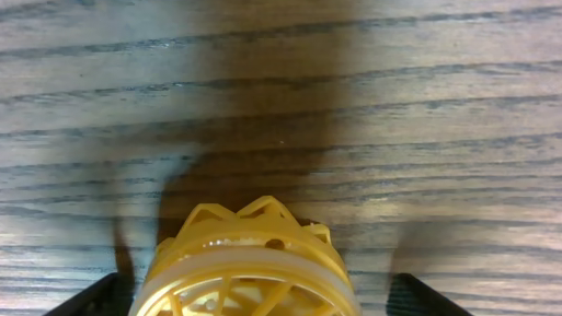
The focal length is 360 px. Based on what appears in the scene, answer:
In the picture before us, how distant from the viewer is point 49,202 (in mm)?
83

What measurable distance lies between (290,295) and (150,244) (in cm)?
4.3

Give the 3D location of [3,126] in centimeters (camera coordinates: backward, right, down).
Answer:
(-7.4, -6.2, -0.7)

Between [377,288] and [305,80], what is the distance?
0.212ft

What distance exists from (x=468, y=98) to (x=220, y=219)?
0.203 feet

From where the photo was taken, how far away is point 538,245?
102 millimetres

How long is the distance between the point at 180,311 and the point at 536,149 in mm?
89

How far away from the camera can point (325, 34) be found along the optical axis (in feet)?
0.240

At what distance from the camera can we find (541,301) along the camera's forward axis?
4.37 inches

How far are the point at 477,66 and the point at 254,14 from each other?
0.159 feet

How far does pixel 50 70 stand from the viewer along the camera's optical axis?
0.071 m

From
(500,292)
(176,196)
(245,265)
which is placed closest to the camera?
(245,265)

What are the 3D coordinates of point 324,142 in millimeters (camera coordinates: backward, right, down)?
(-83, 10, -4)

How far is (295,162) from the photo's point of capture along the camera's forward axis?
84 millimetres

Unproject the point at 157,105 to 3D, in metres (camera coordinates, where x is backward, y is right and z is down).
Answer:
(-0.076, -0.027, -0.011)

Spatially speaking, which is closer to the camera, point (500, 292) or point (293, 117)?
point (293, 117)

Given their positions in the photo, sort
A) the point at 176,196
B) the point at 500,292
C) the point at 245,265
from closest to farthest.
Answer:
the point at 245,265 → the point at 176,196 → the point at 500,292

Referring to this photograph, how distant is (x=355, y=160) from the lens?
0.282 ft

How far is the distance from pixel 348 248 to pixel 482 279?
42mm

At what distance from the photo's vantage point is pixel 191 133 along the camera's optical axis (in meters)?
0.079

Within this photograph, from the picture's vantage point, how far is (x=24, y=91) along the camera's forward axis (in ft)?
0.236

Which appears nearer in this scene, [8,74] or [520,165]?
[8,74]
